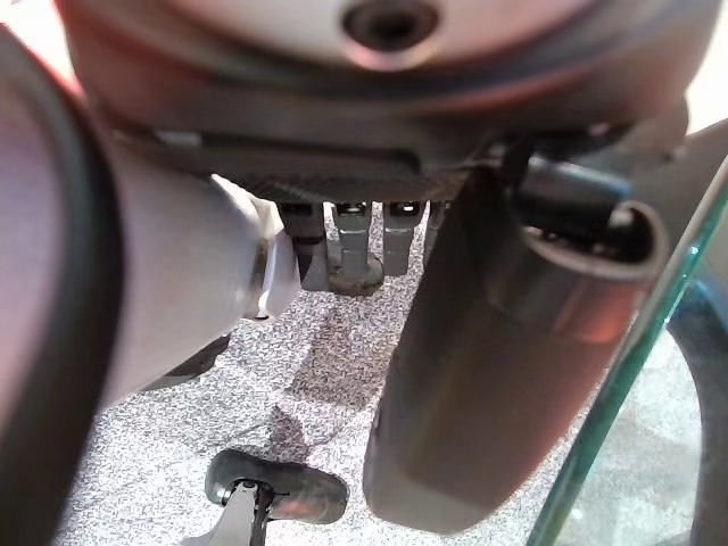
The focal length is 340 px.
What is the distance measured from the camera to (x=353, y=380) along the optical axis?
0.501 meters

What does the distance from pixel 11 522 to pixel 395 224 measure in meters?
0.114

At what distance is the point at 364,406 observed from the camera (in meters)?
0.502

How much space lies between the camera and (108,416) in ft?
1.635

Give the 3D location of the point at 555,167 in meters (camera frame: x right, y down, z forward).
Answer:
(0.026, -0.018, 0.051)

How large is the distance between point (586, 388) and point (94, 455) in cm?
65.7

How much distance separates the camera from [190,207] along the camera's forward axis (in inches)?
3.23

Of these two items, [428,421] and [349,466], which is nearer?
[428,421]

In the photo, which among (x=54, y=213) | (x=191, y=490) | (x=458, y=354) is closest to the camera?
(x=54, y=213)

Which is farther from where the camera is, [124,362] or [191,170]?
[191,170]

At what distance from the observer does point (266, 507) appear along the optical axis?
0.439 m

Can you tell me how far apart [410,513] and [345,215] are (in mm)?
100

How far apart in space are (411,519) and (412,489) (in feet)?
0.047

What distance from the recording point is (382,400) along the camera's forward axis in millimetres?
98

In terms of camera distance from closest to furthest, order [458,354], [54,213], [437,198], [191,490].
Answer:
1. [54,213]
2. [458,354]
3. [437,198]
4. [191,490]

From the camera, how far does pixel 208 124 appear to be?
60 mm

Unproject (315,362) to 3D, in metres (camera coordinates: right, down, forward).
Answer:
(-0.094, 0.109, 0.499)

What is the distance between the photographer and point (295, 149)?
0.065 metres

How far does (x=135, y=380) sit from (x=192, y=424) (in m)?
0.519

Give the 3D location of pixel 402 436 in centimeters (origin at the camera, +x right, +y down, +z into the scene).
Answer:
(0.5, 3.4, 7.9)

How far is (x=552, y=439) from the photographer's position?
70mm

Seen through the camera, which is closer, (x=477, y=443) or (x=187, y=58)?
(x=187, y=58)

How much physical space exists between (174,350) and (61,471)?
30 millimetres
